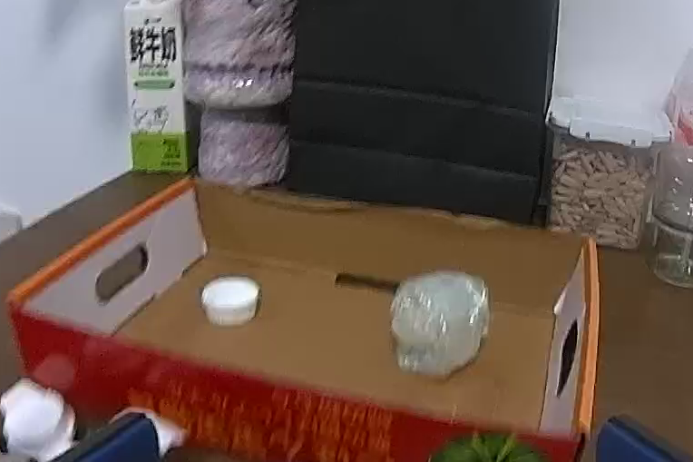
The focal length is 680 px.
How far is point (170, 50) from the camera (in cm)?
71.2
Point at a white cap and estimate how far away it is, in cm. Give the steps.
Location: (229, 301)
Edges: (200, 301), (259, 301)
Apparent span = 259 - 200 = 59 px
True span: about 4.4 cm
Distance from the camera = focal length * true span / apparent span = 680 * 4.4 / 59 = 50.7 cm
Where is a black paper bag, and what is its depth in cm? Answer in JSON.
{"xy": [422, 42], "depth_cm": 60.7}
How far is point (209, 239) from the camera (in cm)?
57.2
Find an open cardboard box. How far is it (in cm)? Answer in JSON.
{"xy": [288, 414], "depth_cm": 32.5}
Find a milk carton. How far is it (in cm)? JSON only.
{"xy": [155, 77], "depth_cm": 72.7}
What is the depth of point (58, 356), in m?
0.360
